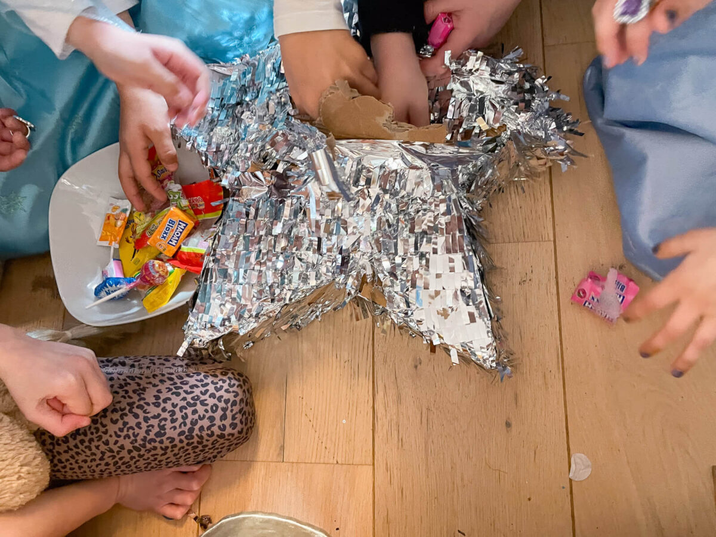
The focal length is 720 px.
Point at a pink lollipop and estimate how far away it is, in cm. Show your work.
Position in the image: (144, 278)
Endpoints: (86, 308), (168, 265)
Size in pixels = sqrt((168 - 86)^2 + (308 - 265)^2) = 93 px
True size: about 9.7 cm
Depth = focal length * true size / size in pixels = 720 * 9.7 / 93 = 75.1 cm
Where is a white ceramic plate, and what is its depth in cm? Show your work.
Position in the image: (83, 231)
Endpoints: (95, 326), (107, 147)
Size in pixels = sqrt((107 - 95)^2 + (326 - 147)^2) = 179 px
True size: about 19.5 cm
Depth = focal length * true size / size in pixels = 720 * 19.5 / 179 = 78.4 cm
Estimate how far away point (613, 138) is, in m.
0.721
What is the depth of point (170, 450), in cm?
71.7
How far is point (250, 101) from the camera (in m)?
0.692
